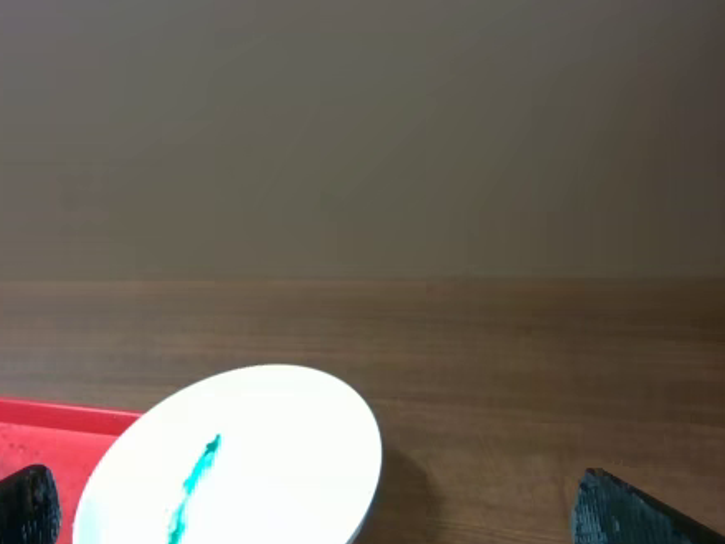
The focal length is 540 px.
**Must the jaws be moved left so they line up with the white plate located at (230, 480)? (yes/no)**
yes

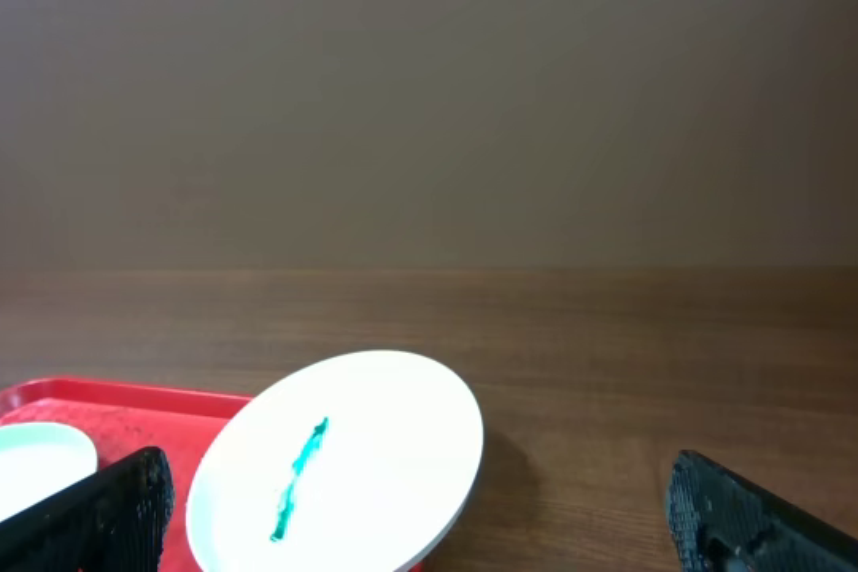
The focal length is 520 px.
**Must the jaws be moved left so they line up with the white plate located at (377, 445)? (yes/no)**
yes

